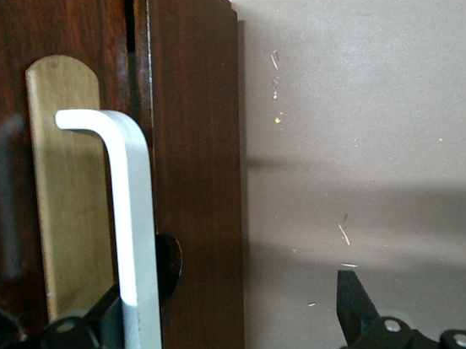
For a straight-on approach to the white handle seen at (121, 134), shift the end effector 0.040 meters left and 0.073 meters up.
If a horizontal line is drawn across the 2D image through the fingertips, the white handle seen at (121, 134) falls above it.
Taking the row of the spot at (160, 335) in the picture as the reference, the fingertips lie above it.
